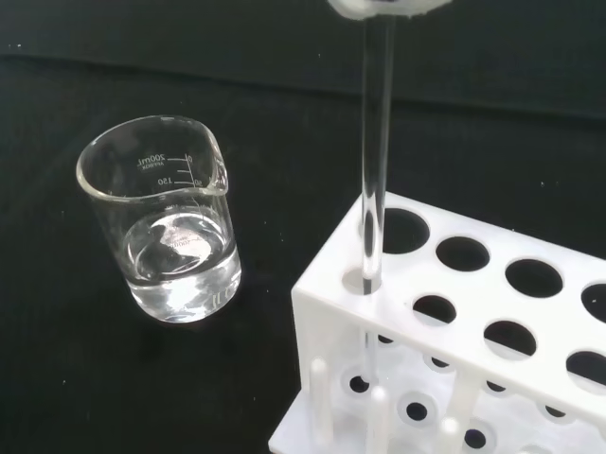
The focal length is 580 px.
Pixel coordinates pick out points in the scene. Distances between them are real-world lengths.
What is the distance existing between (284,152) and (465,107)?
0.15 meters

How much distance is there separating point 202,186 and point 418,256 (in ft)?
0.48

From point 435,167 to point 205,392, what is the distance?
0.734 ft

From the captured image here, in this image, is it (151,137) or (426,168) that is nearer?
(151,137)

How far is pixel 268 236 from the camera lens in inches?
14.78

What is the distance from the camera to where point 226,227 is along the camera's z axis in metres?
0.31

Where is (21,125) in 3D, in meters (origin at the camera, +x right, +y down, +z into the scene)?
(-0.233, -0.084, 0.479)

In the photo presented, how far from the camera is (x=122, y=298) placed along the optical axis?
0.35 meters

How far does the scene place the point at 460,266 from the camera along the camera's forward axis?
0.24m

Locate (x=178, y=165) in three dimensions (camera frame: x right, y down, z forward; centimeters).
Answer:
(-7.1, -3.5, 32.4)

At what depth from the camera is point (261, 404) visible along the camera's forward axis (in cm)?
29.4

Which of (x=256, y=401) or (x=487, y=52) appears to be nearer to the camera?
(x=256, y=401)

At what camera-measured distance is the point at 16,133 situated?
470 millimetres

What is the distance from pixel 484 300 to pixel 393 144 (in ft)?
0.76

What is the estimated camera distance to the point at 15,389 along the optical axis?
0.31 m

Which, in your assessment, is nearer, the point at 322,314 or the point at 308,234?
the point at 322,314

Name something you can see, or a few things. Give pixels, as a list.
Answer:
- thin clear glass rod (376,143)

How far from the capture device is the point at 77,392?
11.99 inches
